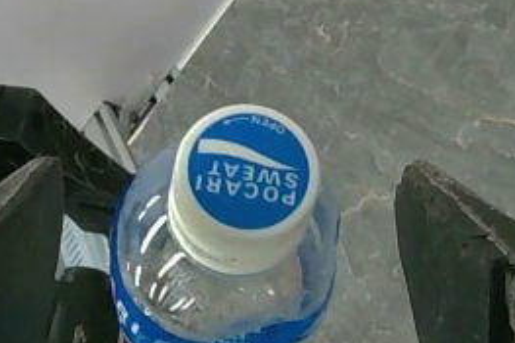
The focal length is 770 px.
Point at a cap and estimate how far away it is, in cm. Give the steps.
Position in the image: (245, 187)
Edges: (232, 274), (256, 107)
Span in pixels = √((256 − 232)² + (274 − 107)²) = 169 px
True span ≈ 3.5 cm
Distance from the camera = focal length × true span / span in pixels = 770 × 3.5 / 169 = 15.9 cm
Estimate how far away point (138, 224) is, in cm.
18.8
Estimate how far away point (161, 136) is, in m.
0.754
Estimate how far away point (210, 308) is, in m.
0.184
